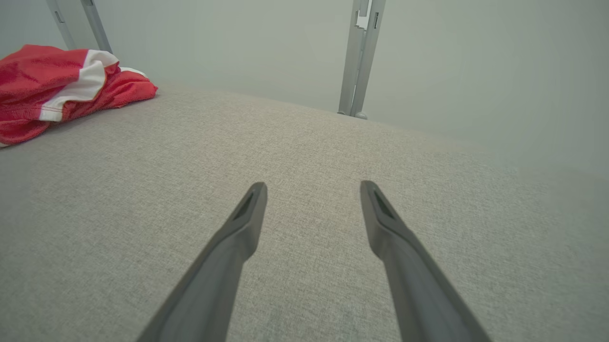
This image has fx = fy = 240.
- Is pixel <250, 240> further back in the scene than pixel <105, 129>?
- nope
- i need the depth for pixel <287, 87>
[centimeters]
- Pixel <287, 87> sits 69.8cm from the camera.
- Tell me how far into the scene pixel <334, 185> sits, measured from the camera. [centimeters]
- The estimated depth of pixel <334, 185> from the camera is 24.8cm.
